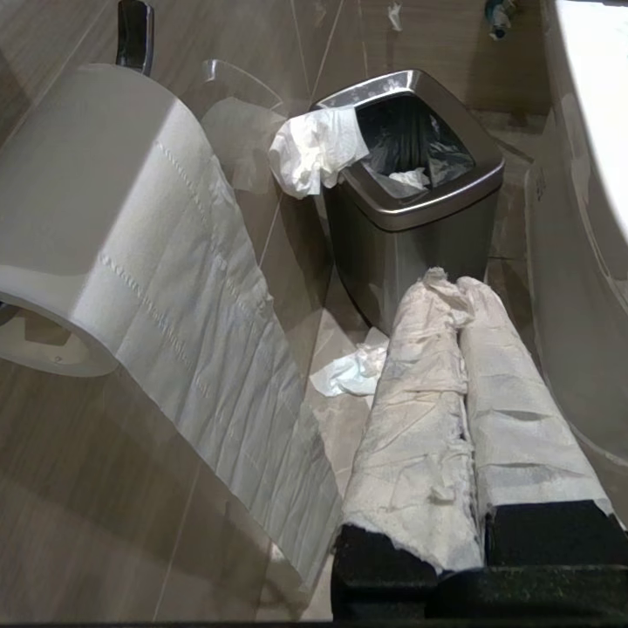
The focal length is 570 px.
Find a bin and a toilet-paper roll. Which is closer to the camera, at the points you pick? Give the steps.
Bin: at (406, 229), depth ≈ 64.6 cm
Toilet-paper roll: at (95, 234), depth ≈ 20.4 cm
Compare the depths: 20.4 < 64.6
Closer to the camera: toilet-paper roll
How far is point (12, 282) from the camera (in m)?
0.187
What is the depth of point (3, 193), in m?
0.200
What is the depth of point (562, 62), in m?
0.576
